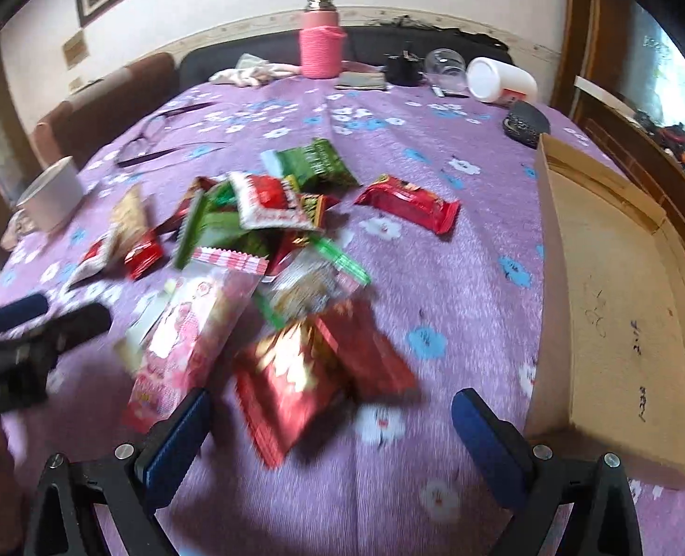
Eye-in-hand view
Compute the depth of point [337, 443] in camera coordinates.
0.099 m

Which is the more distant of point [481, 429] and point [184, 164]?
point [184, 164]

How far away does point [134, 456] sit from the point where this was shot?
0.054 m

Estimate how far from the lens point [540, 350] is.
0.120 m

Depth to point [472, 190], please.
0.203 m

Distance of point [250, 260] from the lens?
0.118 m

